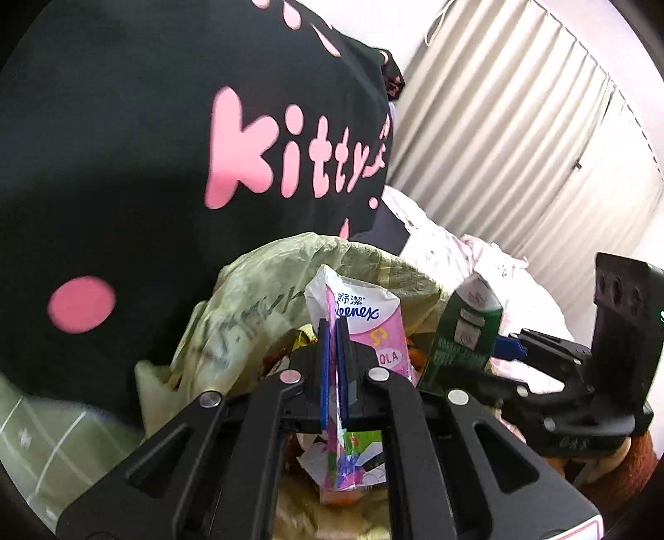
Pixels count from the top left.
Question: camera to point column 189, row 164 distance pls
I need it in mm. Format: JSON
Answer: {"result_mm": 99}

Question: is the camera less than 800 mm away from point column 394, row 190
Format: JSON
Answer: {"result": false}

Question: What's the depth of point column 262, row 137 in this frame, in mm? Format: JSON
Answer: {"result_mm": 134}

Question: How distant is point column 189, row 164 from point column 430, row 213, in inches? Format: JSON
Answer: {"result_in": 75.2}

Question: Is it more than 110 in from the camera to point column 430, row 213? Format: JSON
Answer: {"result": false}

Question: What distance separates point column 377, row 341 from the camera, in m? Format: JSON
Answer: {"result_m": 0.137}

